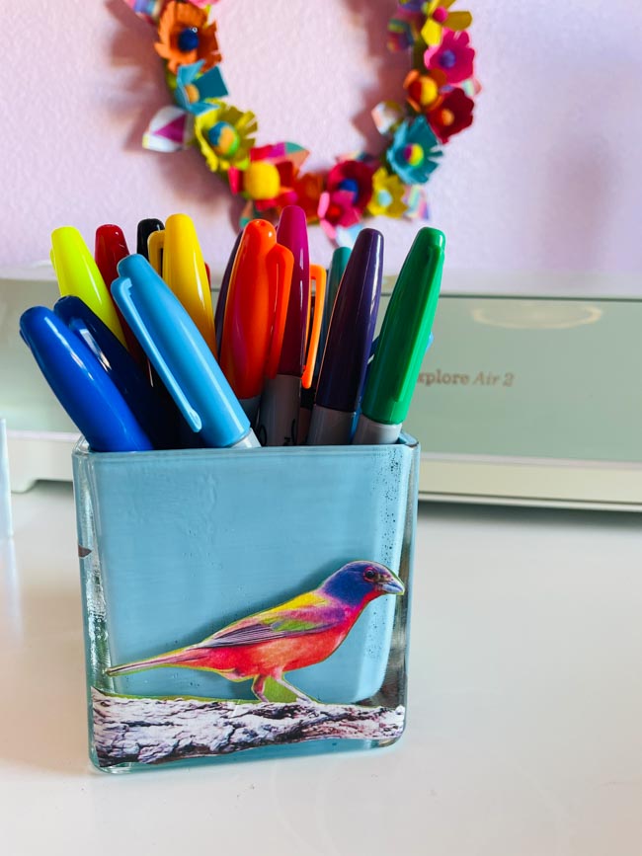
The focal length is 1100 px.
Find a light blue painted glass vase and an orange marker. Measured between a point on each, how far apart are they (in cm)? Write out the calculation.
Light blue painted glass vase: at (245, 599), depth ≈ 31.5 cm
Orange marker: at (255, 313), depth ≈ 31.9 cm
Offset in the image plane ≈ 8.3 cm
Depth offset = 31.9 - 31.5 = 0.4 cm
Distance = √(offset in the image plane² + depth offset²) = √(8.3² + 0.4²) = 8.3 cm
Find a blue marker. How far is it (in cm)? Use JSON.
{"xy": [181, 355], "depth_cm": 29.5}
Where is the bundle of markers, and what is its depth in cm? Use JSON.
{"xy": [239, 348], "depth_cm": 32.4}
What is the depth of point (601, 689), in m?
0.374
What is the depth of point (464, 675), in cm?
38.1
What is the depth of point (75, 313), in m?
0.305
